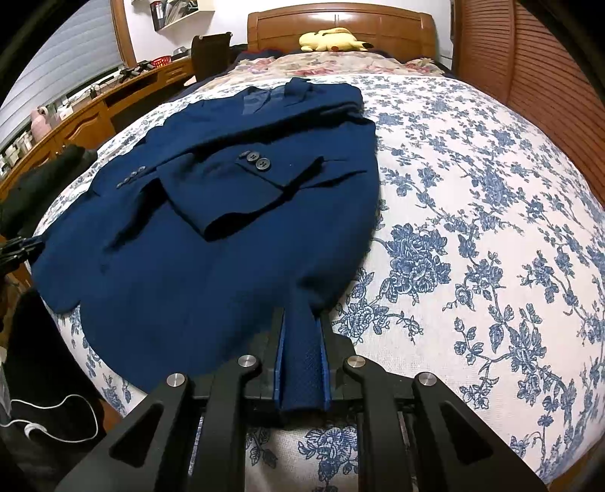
1. Need depth of the spot at (272, 341) from the camera. (Unit: centimeters)
8.5 cm
2. Given the spot at (309, 50) and the spot at (472, 337), return the one closer to the camera.
the spot at (472, 337)
3. Tell me the distance from the viewpoint to the spot at (342, 420). (Unit: centimeters)
8.9 cm
4. Could you estimate how far the spot at (465, 210) is from the camera? (Unit: centimeters)
17.2 cm
5. depth of the spot at (159, 218)
(Unit: centimeters)
19.1 cm
